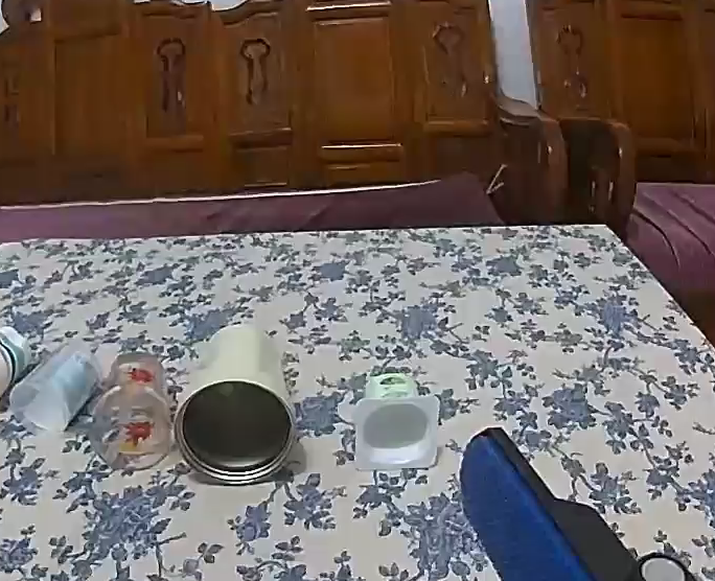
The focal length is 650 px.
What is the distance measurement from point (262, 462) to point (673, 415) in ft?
1.201

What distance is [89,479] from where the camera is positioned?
1.524 feet

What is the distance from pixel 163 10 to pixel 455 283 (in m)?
1.181

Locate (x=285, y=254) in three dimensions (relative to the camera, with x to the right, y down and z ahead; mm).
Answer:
(-100, -50, 894)

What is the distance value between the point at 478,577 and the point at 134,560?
23.0 centimetres

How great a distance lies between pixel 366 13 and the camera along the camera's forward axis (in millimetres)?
1496

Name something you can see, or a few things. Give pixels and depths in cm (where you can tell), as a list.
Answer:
- cream steel-lined tumbler [239, 405]: 49.2 cm
- clear plastic cup [55, 389]

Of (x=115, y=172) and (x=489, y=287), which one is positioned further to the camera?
(x=115, y=172)

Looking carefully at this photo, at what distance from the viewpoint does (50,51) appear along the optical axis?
1.531 metres

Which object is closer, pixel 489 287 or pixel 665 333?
pixel 665 333

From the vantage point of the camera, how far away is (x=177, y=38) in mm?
1520

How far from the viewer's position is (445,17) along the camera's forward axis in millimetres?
1490

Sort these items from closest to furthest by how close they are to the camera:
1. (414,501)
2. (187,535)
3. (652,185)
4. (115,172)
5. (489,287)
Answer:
(187,535), (414,501), (489,287), (652,185), (115,172)

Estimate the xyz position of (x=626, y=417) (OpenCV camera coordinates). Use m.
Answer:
(0.244, 0.111, 0.532)

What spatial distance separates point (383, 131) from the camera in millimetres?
1551

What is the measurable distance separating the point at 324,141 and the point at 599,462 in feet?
4.004

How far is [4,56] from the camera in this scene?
60.41 inches

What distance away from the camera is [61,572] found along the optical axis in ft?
1.229
